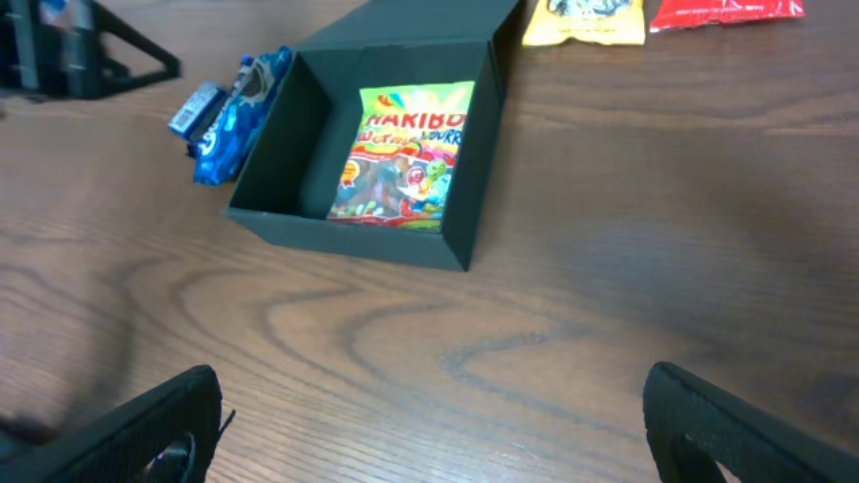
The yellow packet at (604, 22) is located 0.431 m from the end effector's fingertips.
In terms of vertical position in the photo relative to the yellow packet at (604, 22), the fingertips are further down.
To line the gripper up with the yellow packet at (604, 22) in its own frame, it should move 0.167 m right and 0.089 m up.
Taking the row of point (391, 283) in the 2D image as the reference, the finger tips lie below it.
